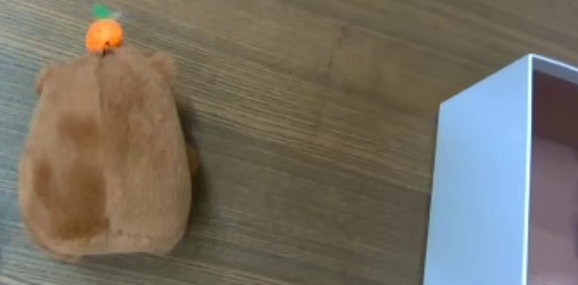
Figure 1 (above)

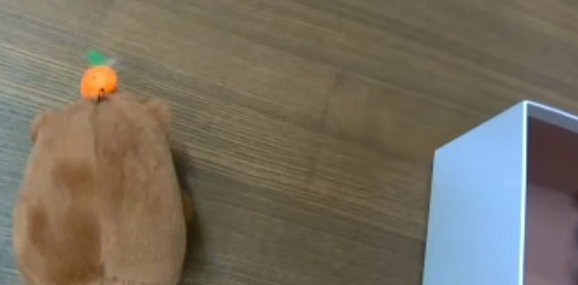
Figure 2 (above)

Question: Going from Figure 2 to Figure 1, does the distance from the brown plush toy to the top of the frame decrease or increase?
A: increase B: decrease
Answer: B: decrease

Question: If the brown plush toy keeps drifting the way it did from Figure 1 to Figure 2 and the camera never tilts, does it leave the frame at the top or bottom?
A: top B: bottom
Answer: B: bottom

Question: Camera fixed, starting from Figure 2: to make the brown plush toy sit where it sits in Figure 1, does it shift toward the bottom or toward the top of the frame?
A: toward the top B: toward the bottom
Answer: A: toward the top

